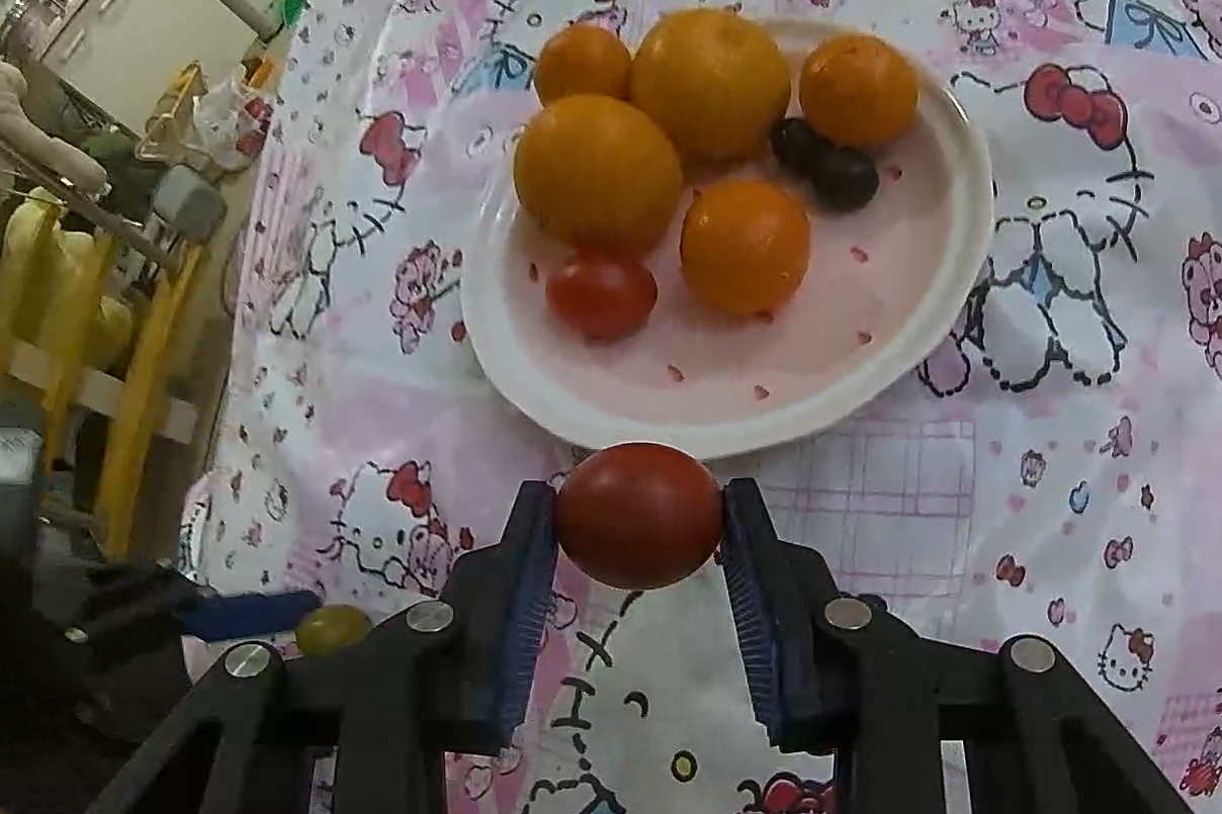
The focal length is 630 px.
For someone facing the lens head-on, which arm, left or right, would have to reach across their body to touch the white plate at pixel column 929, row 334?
right
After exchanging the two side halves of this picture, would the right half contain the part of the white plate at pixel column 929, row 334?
no
